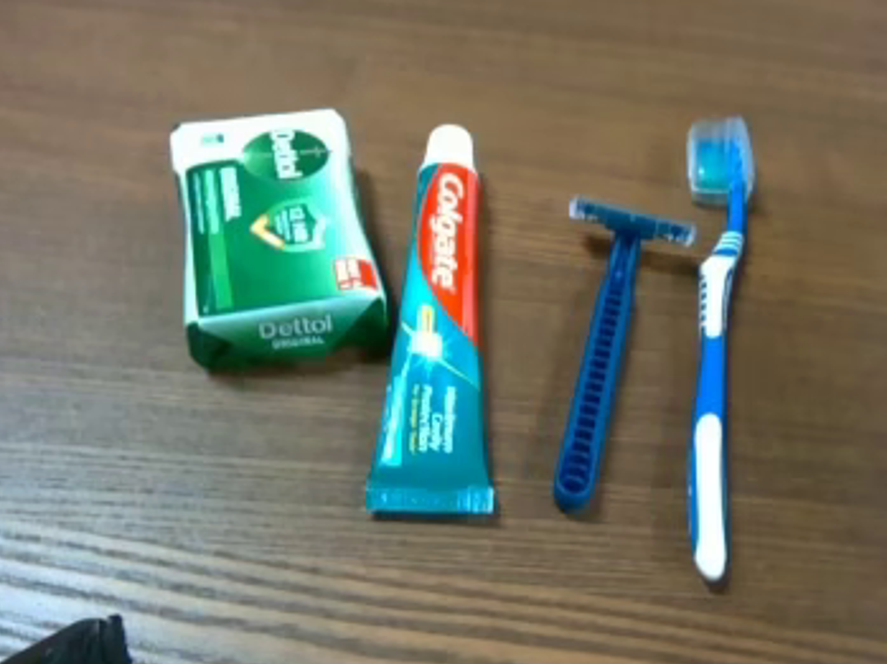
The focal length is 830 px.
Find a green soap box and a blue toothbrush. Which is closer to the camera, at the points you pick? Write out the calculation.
Green soap box: at (283, 278), depth ~ 23.6 cm
Blue toothbrush: at (717, 138), depth ~ 32.3 cm
Depths: 23.6 < 32.3
Closer to the camera: green soap box
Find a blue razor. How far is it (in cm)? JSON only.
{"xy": [639, 227], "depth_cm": 28.5}
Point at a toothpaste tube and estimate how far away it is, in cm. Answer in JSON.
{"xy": [430, 477], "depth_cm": 22.5}
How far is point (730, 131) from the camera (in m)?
0.324
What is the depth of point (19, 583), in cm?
20.2
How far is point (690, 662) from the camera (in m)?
0.211
